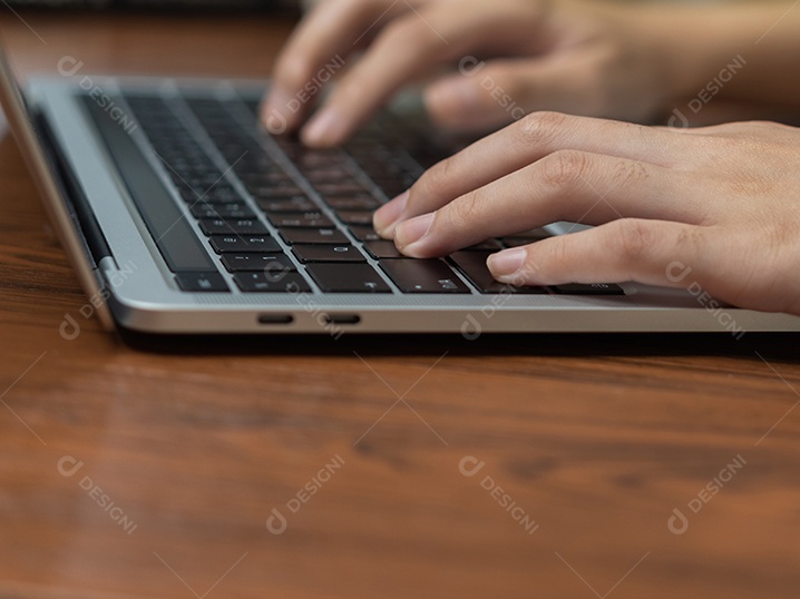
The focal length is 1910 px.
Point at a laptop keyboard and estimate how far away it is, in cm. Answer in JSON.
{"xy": [288, 204], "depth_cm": 59.7}
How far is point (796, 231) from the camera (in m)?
0.534
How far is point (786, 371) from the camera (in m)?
0.528
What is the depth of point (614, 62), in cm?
78.0
